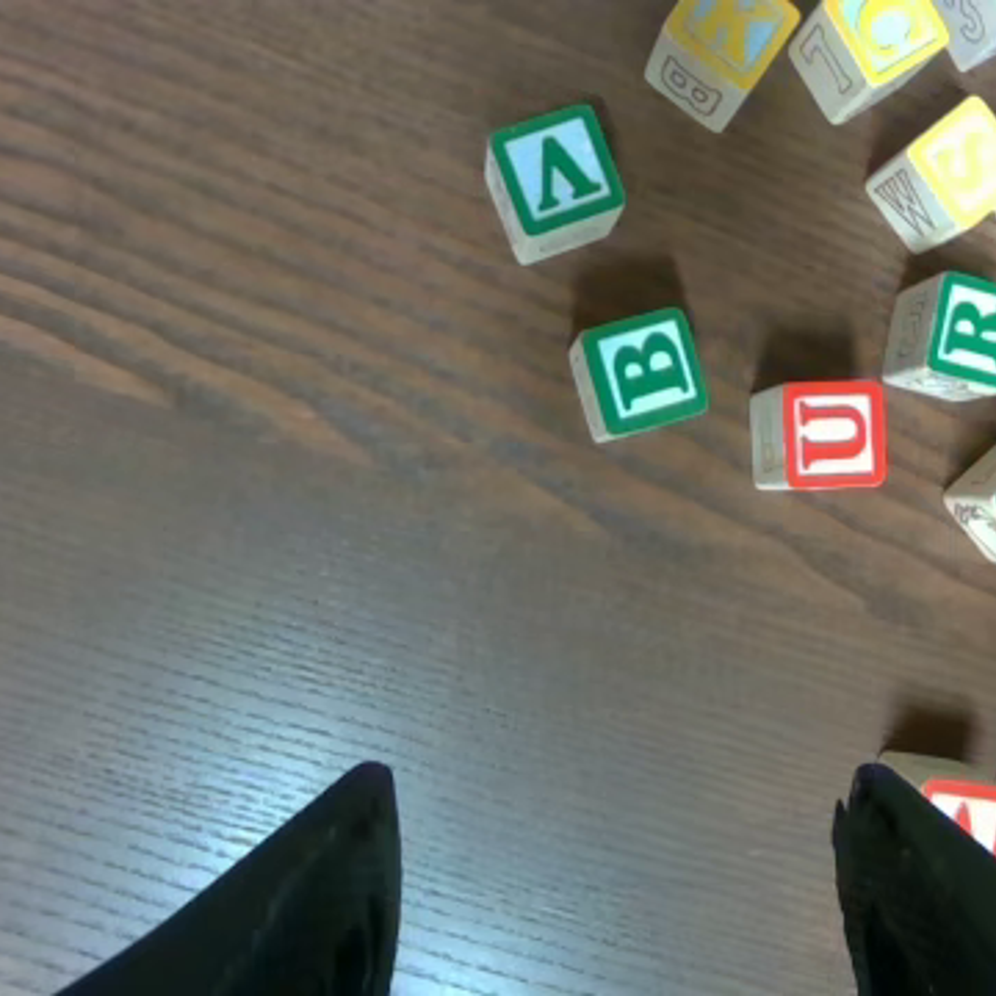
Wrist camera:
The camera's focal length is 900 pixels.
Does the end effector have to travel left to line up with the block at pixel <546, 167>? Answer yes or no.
yes

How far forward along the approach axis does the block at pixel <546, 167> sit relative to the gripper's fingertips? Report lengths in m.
0.186

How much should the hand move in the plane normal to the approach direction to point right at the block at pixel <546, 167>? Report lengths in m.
0.018 left and 0.046 up

